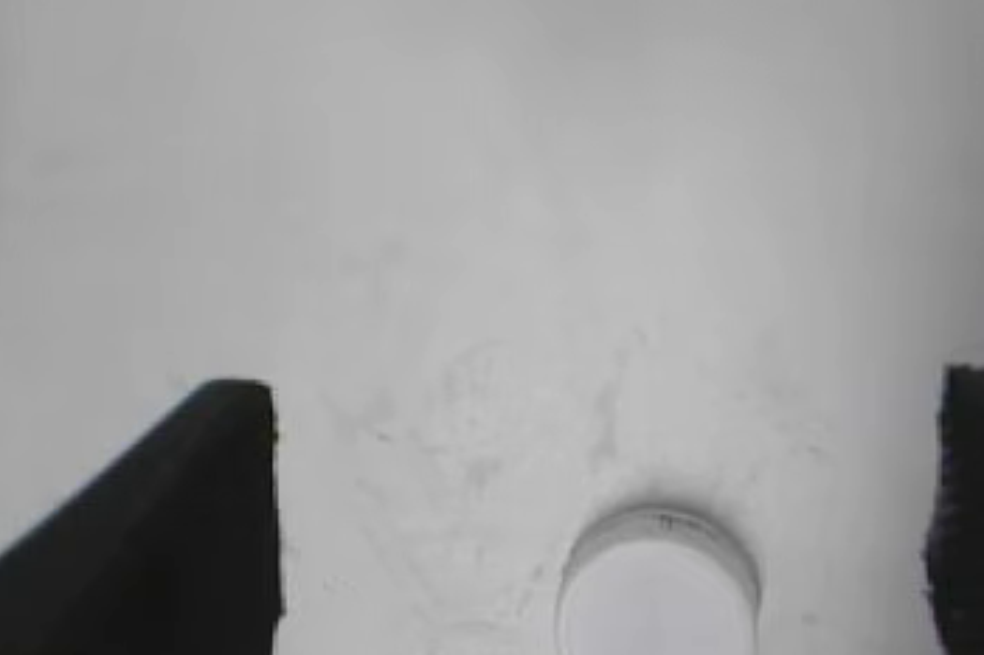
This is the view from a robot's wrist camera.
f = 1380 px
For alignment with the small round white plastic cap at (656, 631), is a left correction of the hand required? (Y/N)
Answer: N
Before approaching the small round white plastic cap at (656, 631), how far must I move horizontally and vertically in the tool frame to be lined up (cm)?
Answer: Right: 1.0 centimeters, down: 11.5 centimeters.
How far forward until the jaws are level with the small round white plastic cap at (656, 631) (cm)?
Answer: Roughly 10.7 centimeters.
